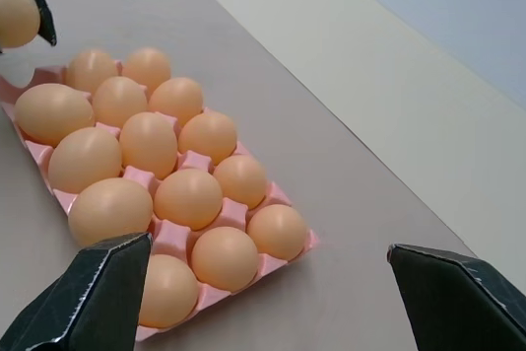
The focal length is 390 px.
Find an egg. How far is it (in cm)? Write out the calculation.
Location: (114, 207)
Edges: (68, 219), (150, 199)
Apparent size = sqrt((150 - 68)^2 + (219 - 199)^2) = 84 px
Physical size: about 4.5 cm
Distance from the camera = focal length * physical size / apparent size = 390 * 4.5 / 84 = 20.9 cm
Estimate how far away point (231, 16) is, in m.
0.54
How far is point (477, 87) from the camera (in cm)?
61.5
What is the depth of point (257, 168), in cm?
26.9
